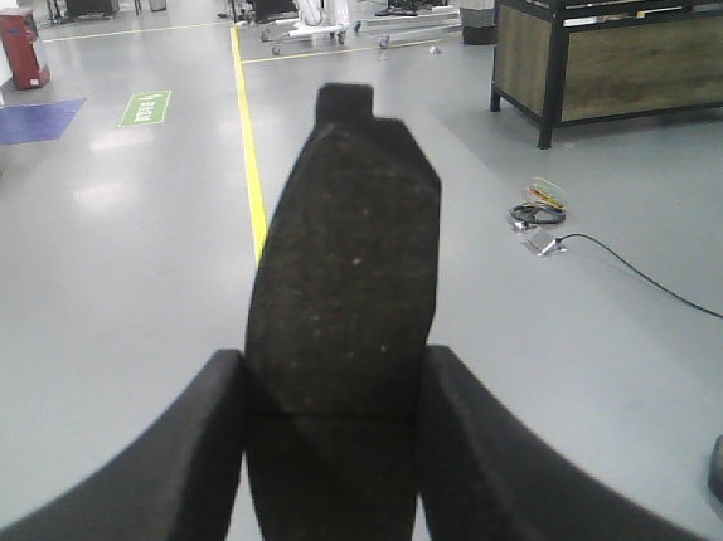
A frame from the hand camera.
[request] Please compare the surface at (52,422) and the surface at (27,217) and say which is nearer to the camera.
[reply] surface at (52,422)
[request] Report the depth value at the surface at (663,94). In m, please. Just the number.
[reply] 2.87
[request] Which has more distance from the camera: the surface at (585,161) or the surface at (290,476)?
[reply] surface at (585,161)
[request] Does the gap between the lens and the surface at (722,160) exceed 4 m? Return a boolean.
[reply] False
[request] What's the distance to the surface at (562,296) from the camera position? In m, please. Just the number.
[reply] 1.88
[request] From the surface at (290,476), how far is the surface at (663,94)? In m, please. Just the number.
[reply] 3.19
